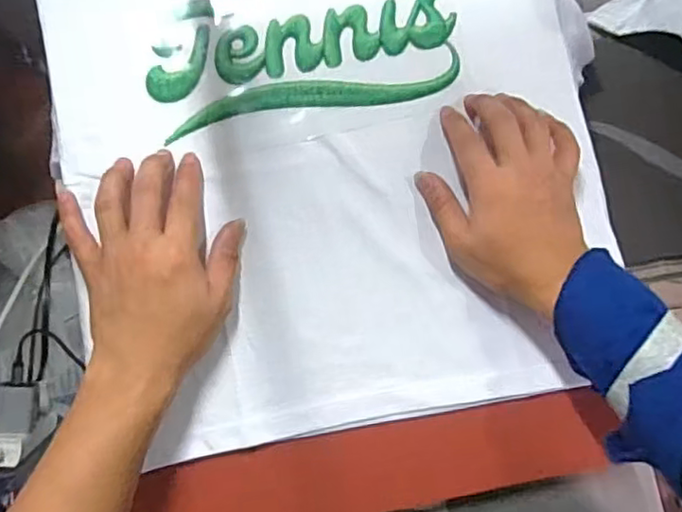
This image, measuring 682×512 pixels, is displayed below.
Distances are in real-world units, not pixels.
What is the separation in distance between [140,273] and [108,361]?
0.058 metres

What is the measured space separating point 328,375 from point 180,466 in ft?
0.400

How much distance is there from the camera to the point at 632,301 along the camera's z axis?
1.316ft

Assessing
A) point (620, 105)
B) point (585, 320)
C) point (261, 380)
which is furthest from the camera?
point (620, 105)

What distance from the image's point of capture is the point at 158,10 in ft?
1.546

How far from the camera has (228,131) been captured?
469 millimetres

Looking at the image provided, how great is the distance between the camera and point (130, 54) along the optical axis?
0.465 metres

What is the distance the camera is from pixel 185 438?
0.453 meters

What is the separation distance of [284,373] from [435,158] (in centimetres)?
19.9

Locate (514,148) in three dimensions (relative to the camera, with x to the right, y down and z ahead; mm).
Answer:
(123, -78, 444)

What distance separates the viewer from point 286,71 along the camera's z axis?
18.82 inches

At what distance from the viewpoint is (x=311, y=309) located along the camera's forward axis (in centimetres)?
47.1

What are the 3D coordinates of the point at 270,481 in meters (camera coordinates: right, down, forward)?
(-0.052, 0.163, 0.471)

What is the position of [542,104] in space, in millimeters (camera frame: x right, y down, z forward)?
(159, -120, 491)

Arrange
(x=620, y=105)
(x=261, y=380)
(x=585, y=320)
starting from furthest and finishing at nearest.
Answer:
(x=620, y=105), (x=261, y=380), (x=585, y=320)

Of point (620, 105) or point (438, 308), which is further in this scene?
point (620, 105)

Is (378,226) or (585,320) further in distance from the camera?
(378,226)

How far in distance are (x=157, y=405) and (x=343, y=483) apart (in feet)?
0.534

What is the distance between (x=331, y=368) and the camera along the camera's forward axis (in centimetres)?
46.9

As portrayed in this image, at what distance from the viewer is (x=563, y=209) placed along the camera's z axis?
450 millimetres

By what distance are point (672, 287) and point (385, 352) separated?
112.8cm

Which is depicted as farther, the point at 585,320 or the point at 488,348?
the point at 488,348

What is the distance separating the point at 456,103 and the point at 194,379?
0.286 meters
